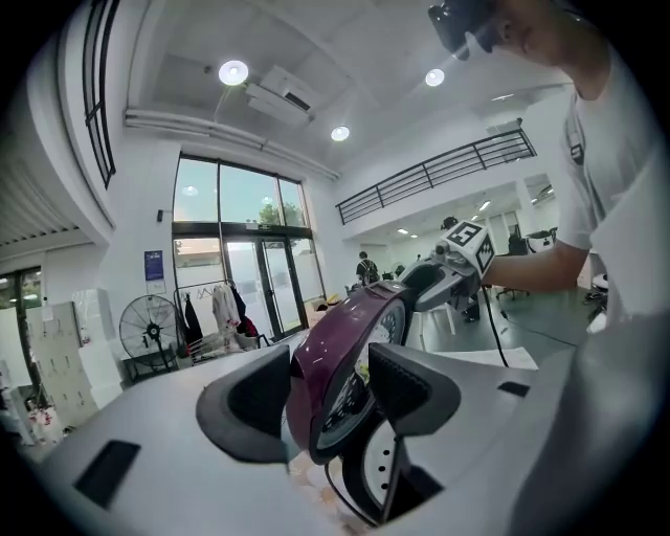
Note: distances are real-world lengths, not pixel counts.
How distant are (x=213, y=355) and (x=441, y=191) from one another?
5.848 m

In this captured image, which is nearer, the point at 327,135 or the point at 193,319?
the point at 193,319

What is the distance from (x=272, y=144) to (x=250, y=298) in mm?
3728

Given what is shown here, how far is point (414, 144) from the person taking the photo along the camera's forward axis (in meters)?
3.505

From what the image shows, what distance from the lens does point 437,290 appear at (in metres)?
0.209

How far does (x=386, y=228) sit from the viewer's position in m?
4.933

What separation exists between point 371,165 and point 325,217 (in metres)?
2.233

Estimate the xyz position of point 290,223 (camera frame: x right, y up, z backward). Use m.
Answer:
(-1.095, 1.257, -4.244)

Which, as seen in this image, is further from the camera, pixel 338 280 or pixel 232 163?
pixel 338 280

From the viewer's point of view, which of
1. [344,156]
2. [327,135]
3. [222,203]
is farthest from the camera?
[344,156]

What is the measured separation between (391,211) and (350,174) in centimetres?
203.0

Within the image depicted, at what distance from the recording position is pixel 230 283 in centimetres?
274.4

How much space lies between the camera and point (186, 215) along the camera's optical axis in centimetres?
228.1

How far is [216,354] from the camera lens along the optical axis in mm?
1865

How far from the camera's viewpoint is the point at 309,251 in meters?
4.560

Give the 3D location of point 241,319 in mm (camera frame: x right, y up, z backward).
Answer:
(-1453, -844, -2339)

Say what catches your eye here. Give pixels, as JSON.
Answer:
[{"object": "lid", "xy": [345, 335]}]

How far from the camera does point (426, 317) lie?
278.0 cm
